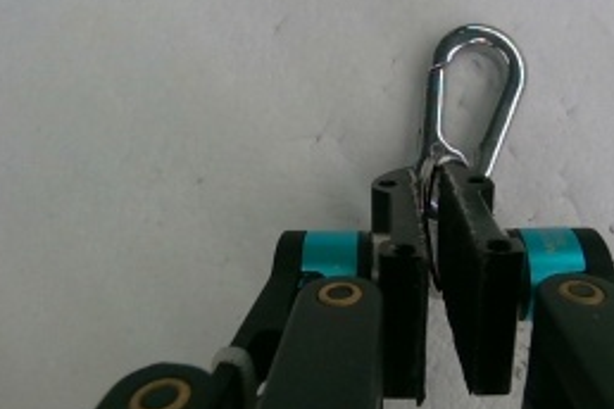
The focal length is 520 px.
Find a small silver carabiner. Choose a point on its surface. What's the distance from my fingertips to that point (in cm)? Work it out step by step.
Where the fingertips would meet: pixel (413, 222), depth ~ 11.2 cm
Small silver carabiner: pixel (477, 34), depth ~ 12.2 cm
Ahead = object depth - fingertip depth = 12.2 - 11.2 = 1.0 cm
Right of the fingertips ~ 1.6 cm
Down from the fingertips ~ -4.4 cm
Total distance = sqrt(ahead**2 + right**2 + down**2) = sqrt(1.0**2 + 1.6**2 + (-4.4)**2) = 4.8 cm
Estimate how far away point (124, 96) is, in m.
0.114
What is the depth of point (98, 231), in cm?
11.1
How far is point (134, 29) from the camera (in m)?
0.115
